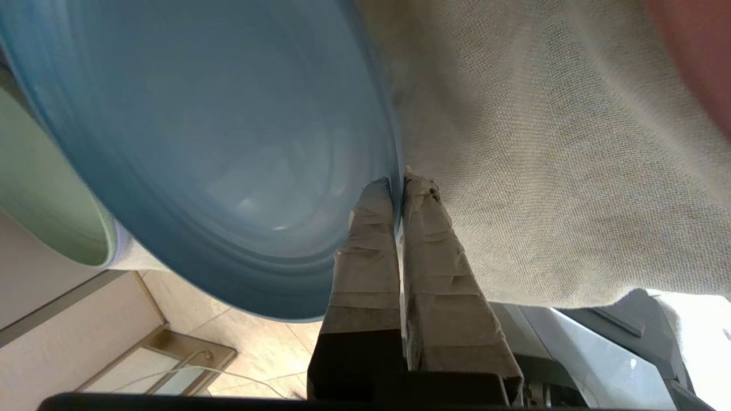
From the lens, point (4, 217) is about 383 millimeters away.
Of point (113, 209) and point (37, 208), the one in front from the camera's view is point (113, 209).
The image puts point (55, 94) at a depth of 186 millimeters.
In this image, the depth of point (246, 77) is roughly 171 millimeters.
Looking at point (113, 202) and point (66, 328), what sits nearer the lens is point (113, 202).
